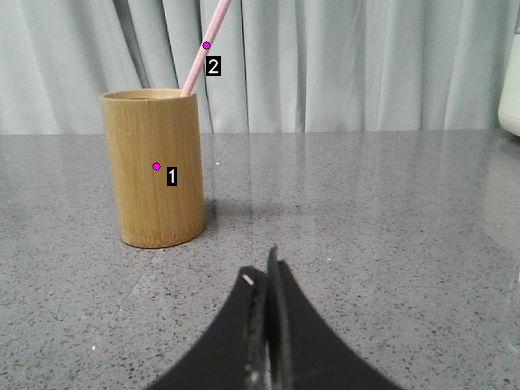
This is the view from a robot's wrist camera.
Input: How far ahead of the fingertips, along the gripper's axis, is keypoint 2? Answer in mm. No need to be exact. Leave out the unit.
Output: 243
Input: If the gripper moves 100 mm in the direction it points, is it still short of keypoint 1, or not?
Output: Yes.
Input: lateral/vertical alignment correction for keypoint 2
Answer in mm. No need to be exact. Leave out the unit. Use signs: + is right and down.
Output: [-45, -63]
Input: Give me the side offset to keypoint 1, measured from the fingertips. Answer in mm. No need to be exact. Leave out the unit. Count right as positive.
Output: -88
